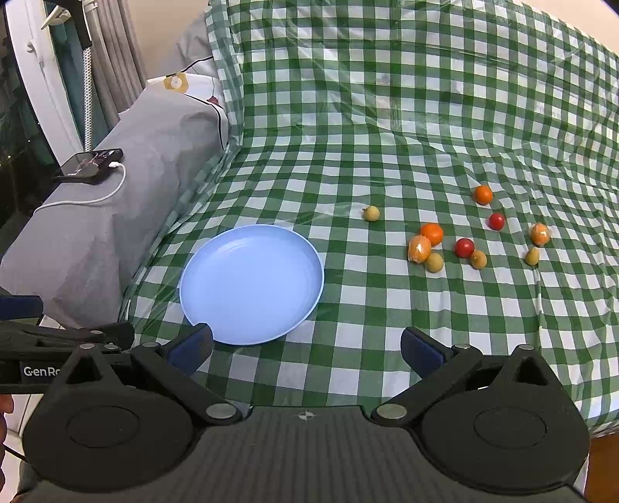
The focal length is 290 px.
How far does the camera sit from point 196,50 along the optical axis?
54.4cm

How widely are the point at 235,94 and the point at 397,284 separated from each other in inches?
20.57

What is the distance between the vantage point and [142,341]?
0.342m

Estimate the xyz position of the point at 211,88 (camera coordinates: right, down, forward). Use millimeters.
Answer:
(-229, -406, 576)

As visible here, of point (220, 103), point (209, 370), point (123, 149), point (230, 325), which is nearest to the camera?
point (209, 370)

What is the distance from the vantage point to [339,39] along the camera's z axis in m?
0.517

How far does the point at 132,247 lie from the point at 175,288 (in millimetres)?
96

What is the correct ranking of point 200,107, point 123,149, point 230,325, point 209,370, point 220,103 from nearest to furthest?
point 209,370 < point 230,325 < point 123,149 < point 200,107 < point 220,103

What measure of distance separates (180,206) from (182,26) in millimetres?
742

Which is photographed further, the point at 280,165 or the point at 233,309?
the point at 280,165

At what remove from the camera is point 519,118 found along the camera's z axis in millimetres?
506

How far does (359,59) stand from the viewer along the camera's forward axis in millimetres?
537

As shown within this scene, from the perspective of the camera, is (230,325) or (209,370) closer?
(209,370)

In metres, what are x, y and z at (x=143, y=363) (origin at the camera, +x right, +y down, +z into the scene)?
(-0.049, 0.031, 0.072)

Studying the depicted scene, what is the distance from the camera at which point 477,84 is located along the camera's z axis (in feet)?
1.635

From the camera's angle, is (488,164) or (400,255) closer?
(400,255)

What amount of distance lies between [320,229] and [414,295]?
0.594 feet

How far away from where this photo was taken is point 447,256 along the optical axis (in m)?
0.405

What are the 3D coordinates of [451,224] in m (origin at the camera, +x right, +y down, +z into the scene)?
(0.240, -0.058, 0.443)

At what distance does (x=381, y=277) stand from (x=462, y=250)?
13.8 centimetres

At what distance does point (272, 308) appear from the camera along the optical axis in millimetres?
363

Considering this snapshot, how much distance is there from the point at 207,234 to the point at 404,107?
51.7 centimetres

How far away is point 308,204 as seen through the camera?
1.631ft
